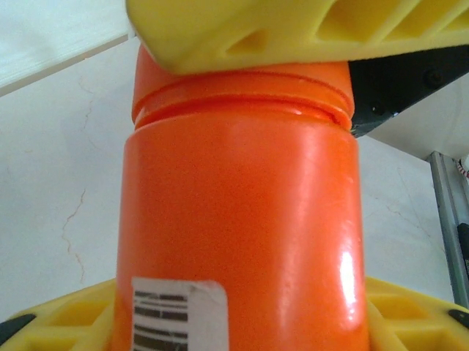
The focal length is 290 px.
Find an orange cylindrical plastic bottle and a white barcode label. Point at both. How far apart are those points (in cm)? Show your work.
Orange cylindrical plastic bottle: pixel (242, 186), depth ≈ 5.1 cm
White barcode label: pixel (179, 314), depth ≈ 5.0 cm
Offset across the image ≈ 2.5 cm
Depth offset = 5.1 − 5.0 = 0.1 cm
Distance = √(offset across the image² + depth offset²) = √(2.5² + 0.1²) = 2.5 cm
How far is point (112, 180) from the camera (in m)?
0.38
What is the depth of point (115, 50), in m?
0.60
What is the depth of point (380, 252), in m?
0.40
